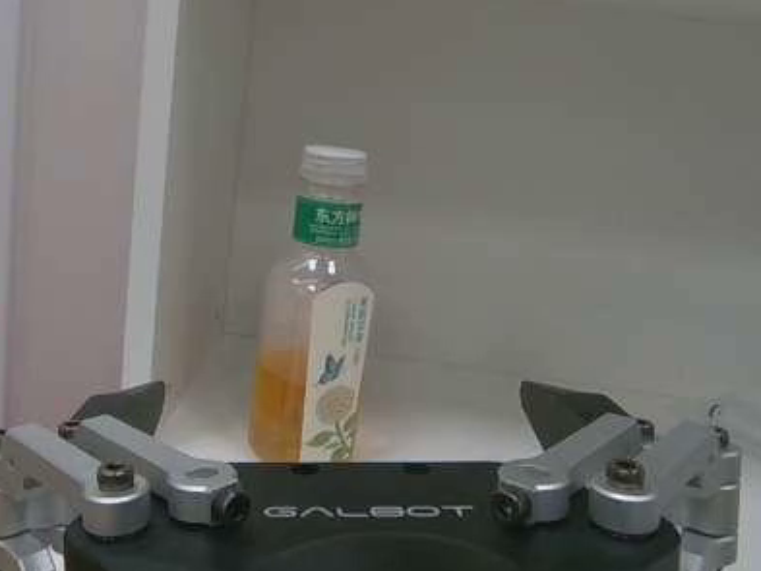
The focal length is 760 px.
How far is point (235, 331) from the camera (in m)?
0.707
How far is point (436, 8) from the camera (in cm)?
63.3
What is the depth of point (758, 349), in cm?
66.0
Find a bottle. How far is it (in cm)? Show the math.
Pixel: (316, 297)
Opposite edges: (264, 299), (370, 311)
Span in the image = √((370 - 264)² + (311 - 299)²) = 107 px
Physical span ≈ 6.5 cm
Depth = focal length · physical span / span in the image = 760 · 6.5 / 107 = 46.2 cm
